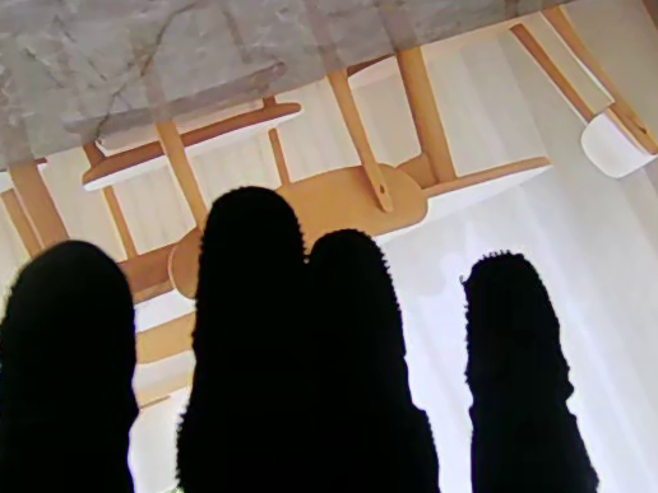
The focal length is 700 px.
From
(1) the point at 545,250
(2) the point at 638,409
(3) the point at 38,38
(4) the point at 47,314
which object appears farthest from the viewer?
(1) the point at 545,250

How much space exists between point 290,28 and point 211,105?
110mm

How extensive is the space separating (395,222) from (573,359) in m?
0.149

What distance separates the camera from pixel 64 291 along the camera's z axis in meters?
0.099

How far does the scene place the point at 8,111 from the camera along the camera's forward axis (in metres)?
0.386

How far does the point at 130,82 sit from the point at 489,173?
236 millimetres

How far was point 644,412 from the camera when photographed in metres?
0.425

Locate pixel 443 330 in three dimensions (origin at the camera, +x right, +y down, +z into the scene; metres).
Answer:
(0.076, 0.055, 0.448)

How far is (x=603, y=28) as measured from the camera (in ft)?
1.681

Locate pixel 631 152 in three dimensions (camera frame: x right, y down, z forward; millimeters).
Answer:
(219, -68, 480)

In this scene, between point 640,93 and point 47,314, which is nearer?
point 47,314

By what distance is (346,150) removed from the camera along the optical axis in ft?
1.613

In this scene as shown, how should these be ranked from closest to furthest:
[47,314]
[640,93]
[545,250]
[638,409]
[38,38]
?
1. [47,314]
2. [38,38]
3. [638,409]
4. [545,250]
5. [640,93]

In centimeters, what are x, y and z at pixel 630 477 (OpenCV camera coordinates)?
(19.0, 14.6, 41.4)

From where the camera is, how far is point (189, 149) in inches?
19.69

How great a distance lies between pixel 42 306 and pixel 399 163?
401 mm

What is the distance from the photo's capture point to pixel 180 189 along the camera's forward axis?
494 millimetres

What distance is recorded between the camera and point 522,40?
0.511 m

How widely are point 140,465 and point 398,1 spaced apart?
320 millimetres

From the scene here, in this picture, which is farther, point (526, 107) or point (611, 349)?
point (526, 107)

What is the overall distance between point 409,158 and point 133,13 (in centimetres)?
22.2

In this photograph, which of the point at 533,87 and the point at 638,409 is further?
the point at 533,87

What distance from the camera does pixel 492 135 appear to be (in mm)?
488
